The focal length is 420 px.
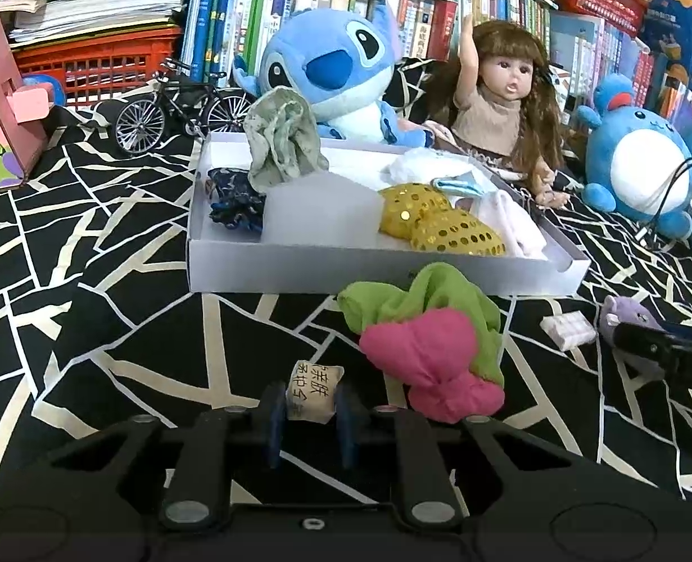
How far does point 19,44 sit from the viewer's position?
12.13 inches

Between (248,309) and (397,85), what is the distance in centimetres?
43.5

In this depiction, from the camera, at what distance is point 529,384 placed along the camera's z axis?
0.23m

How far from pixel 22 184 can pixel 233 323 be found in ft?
0.97

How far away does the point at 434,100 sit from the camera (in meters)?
0.54

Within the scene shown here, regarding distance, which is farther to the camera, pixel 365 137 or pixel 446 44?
pixel 446 44

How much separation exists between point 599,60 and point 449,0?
1.121 feet

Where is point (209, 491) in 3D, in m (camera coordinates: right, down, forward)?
(-0.022, 0.035, 0.061)

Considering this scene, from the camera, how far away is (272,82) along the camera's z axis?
403 millimetres

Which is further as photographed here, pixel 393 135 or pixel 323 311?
pixel 393 135

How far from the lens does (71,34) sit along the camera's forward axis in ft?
1.08

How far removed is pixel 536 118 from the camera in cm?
49.2

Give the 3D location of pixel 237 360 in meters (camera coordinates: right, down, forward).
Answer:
(-0.054, 0.040, 0.204)

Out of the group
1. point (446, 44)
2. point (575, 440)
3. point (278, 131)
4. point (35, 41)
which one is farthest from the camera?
point (446, 44)

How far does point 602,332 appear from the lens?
0.28 meters

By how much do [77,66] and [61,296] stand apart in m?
0.35

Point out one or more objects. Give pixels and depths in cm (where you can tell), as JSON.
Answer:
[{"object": "small pale packet", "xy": [316, 389]}, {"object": "green-and-pink scrunchie", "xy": [428, 340], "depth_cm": 16.2}, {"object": "white box", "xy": [375, 267], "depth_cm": 25.3}]

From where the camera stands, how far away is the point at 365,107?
1.418 feet
